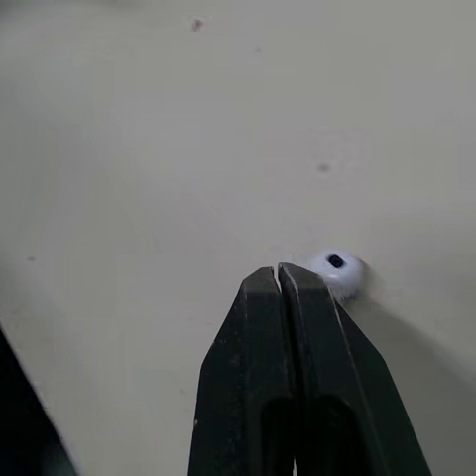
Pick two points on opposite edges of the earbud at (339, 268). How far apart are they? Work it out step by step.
Real size ~ 1.6 cm
Edge pixels: (322, 251), (360, 291)
Size in the image = sqrt((360 - 322)**2 + (291 - 251)**2) = 55 px
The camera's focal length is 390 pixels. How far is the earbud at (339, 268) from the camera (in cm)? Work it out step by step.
Depth = focal length * real size / size in the image = 390 * 1.6 / 55 = 11.3 cm
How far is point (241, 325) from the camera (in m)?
0.071
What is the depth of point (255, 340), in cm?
6.6
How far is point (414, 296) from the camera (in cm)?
10.6
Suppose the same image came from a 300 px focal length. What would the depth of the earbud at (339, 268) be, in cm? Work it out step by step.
Depth = focal length * real size / size in the image = 300 * 1.6 / 55 = 8.7 cm
